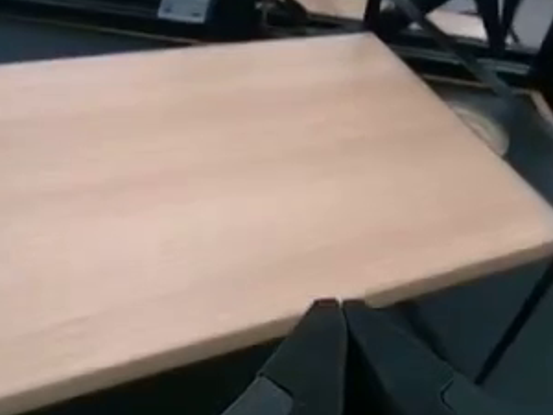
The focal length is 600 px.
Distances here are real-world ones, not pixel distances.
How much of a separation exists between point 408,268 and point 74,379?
13.5 centimetres

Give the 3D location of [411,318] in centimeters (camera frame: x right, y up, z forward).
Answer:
(9.7, -8.0, 42.4)

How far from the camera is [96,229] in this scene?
0.774 feet

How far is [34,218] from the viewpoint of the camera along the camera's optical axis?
236 millimetres

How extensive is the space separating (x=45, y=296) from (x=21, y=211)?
46 mm

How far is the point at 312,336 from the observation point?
88mm

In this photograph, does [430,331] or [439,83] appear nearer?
[430,331]

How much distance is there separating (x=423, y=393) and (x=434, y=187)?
0.756ft

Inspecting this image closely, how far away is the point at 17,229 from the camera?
230 millimetres

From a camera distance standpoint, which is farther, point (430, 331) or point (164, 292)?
point (430, 331)

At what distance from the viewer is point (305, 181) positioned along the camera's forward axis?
0.914 feet

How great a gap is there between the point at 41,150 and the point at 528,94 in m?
0.582

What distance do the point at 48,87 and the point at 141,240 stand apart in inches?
4.66

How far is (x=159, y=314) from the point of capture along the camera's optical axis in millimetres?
210

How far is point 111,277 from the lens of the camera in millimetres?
219

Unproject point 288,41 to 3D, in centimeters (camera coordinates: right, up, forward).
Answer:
(0.8, 10.4, 38.0)

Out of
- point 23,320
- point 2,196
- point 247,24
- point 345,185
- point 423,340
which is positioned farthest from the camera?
point 247,24

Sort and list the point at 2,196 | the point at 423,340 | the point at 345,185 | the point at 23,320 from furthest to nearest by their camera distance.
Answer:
the point at 423,340
the point at 345,185
the point at 2,196
the point at 23,320

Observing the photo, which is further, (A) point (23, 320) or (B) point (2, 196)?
(B) point (2, 196)

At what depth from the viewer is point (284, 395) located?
6.9cm

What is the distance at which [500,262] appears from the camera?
0.263 m

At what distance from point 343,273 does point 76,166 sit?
12.5 centimetres

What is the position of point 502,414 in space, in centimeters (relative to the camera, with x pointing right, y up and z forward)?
(2.5, -2.3, 6.4)
